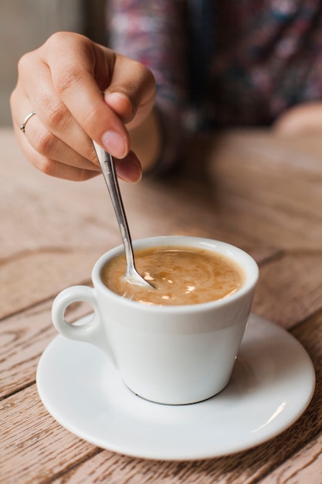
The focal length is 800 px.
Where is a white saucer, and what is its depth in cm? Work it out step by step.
Location: (185, 426)
Endpoints: (46, 405), (313, 391)
Size in pixels = √((313 - 46)² + (405 - 391)²) = 267 px
Physical size ≈ 13.9 cm
Depth = focal length × physical size / size in pixels = 800 × 13.9 / 267 = 41.6 cm
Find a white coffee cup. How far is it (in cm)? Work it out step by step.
Location: (164, 330)
Endpoints: (53, 322), (243, 333)
Size in pixels = √((243 - 53)² + (333 - 322)²) = 190 px
Physical size ≈ 10.1 cm
Depth = focal length × physical size / size in pixels = 800 × 10.1 / 190 = 42.5 cm
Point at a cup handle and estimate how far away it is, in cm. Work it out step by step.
Location: (82, 329)
Endpoints: (62, 291), (103, 350)
Size in pixels = √((103 - 62)² + (350 - 291)²) = 72 px
Physical size ≈ 4.0 cm
Depth = focal length × physical size / size in pixels = 800 × 4.0 / 72 = 44.4 cm
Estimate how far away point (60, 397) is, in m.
0.42
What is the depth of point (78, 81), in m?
0.45
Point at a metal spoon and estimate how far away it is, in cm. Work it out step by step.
Location: (120, 215)
Endpoints: (96, 142), (139, 284)
Size in pixels = √((139 - 96)² + (284 - 142)²) = 148 px
Physical size ≈ 8.4 cm
Depth = focal length × physical size / size in pixels = 800 × 8.4 / 148 = 45.4 cm
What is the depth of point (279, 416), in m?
0.40
